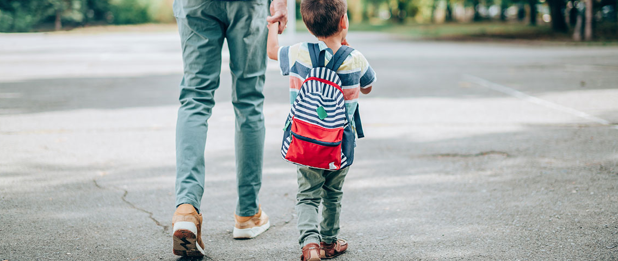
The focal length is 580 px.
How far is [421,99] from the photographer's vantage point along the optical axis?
8.45 m

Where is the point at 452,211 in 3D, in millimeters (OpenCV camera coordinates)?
(861, 487, 3481)

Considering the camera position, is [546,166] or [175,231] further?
[546,166]

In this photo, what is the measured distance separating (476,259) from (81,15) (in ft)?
143

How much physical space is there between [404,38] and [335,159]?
26939 mm

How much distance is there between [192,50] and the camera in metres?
2.76

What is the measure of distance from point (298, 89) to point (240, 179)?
1.97 feet

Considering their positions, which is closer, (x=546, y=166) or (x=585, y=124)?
(x=546, y=166)

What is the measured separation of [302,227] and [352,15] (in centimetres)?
5603

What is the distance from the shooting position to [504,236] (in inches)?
120

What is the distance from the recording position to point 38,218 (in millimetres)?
3302

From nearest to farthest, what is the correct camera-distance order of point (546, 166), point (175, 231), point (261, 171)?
point (175, 231), point (261, 171), point (546, 166)

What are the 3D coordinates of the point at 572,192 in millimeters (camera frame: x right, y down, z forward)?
(1735, 410, 3830)

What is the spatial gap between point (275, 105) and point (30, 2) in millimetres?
36459

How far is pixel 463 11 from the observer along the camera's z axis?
75211 mm

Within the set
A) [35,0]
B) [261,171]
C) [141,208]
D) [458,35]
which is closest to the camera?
[261,171]

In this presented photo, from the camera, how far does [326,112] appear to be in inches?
99.2

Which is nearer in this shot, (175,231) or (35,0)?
(175,231)

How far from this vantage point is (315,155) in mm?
2510

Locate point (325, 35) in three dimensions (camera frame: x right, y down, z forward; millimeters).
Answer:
(72, -427, 2597)

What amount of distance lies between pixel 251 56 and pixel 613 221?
85.5 inches

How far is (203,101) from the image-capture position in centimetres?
282

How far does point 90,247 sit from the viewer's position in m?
2.86
